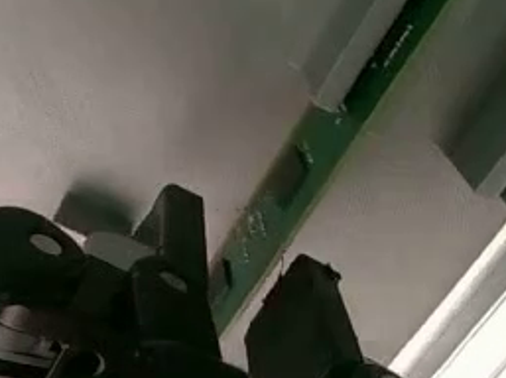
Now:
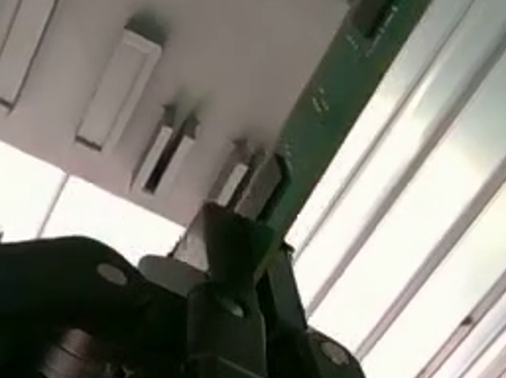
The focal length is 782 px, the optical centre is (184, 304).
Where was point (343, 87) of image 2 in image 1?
moved
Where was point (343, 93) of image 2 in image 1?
moved
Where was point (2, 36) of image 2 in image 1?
out of view
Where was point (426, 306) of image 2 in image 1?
out of view
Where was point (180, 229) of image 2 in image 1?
out of view
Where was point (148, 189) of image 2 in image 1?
out of view
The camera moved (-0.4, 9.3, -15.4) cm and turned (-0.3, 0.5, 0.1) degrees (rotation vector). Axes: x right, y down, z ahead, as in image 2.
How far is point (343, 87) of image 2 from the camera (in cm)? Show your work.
In image 1: it moved, so can't triangulate
Depth ≈ 15.3 cm
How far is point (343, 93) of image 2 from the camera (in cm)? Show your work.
In image 1: it moved, so can't triangulate
Depth ≈ 15.2 cm
